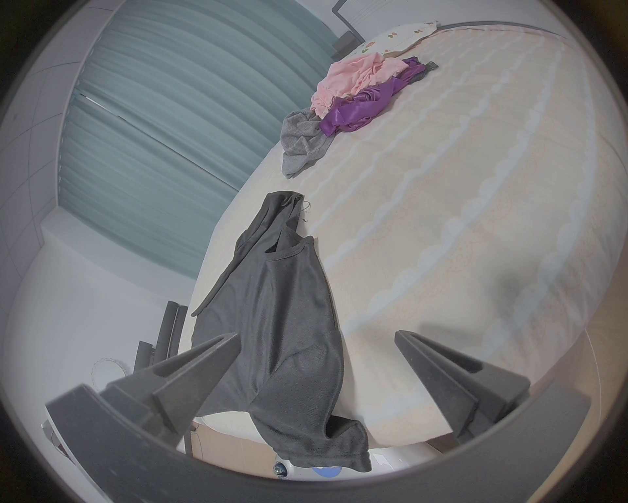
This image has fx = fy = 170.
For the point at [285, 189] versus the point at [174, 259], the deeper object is the point at [174, 259].
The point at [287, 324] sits 0.20 m from the camera.
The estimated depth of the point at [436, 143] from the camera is 0.15 m.
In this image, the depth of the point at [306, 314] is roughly 0.19 m.
